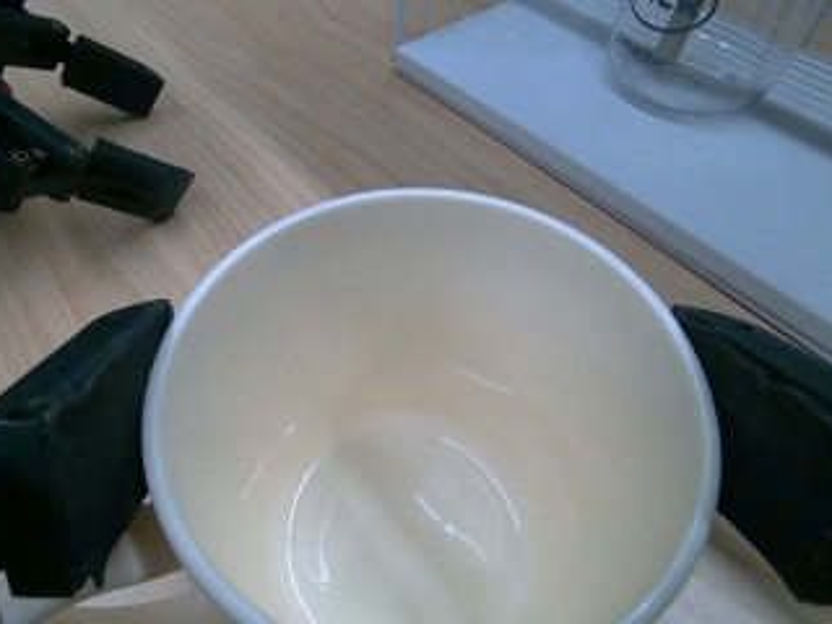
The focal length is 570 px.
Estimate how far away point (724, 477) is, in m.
0.080
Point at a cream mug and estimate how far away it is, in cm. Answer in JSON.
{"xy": [430, 448], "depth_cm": 13.1}
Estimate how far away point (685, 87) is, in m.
0.225
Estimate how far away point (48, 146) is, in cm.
18.9
